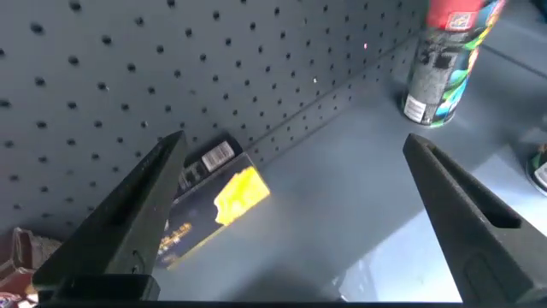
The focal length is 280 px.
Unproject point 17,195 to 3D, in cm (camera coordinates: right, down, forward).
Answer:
(-20.1, 3.2, 21.9)

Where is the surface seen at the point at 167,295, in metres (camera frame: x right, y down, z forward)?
(-0.124, 0.162, 0.324)

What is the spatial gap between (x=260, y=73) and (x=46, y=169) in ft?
0.647

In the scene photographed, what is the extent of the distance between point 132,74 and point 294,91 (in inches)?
6.62

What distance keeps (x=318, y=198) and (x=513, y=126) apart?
0.257 m

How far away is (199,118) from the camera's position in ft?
0.900

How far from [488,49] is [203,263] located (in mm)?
503

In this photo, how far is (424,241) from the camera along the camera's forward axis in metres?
0.297

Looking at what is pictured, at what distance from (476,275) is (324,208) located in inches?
10.33

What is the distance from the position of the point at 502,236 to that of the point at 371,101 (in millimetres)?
350

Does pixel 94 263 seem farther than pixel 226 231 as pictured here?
No

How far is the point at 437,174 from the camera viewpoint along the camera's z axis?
9.8cm

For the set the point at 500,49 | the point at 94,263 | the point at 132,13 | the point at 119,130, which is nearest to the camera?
the point at 94,263

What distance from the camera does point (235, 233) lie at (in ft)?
1.141

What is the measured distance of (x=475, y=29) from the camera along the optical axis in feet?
0.776

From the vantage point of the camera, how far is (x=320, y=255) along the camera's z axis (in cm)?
31.2

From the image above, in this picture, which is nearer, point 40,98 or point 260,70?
point 40,98

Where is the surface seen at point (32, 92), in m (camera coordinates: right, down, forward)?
(-0.157, -0.040, 0.182)

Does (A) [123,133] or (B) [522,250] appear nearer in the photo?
(B) [522,250]

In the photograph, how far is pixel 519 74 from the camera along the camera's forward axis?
38.7 centimetres

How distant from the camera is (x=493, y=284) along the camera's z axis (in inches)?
2.83

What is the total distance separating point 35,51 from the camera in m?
0.169

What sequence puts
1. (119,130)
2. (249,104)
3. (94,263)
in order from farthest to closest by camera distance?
(249,104), (119,130), (94,263)
